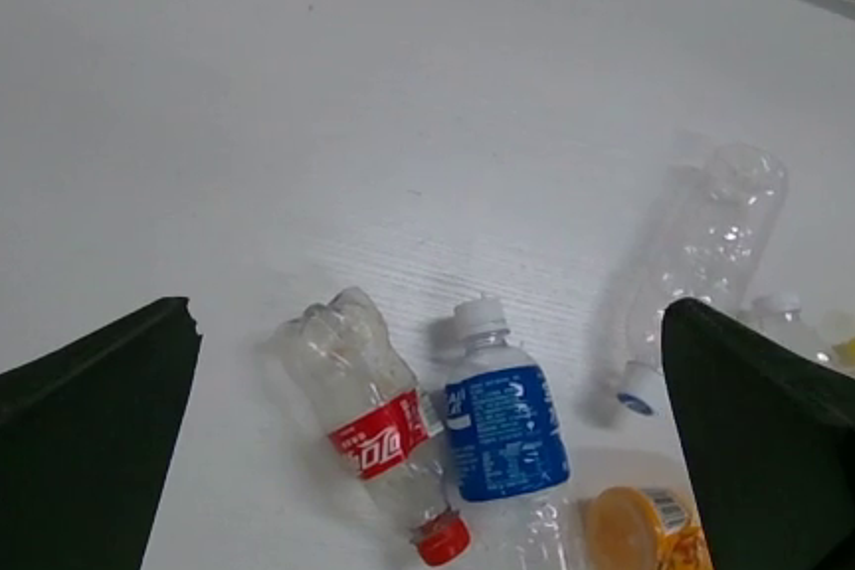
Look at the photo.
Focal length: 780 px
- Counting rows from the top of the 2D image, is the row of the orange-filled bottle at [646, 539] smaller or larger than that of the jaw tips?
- Larger.
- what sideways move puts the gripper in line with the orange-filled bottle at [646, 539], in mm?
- Right by 114 mm.
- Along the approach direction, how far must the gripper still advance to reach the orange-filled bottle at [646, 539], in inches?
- 2.3 in.
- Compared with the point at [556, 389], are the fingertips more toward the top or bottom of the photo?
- Top.
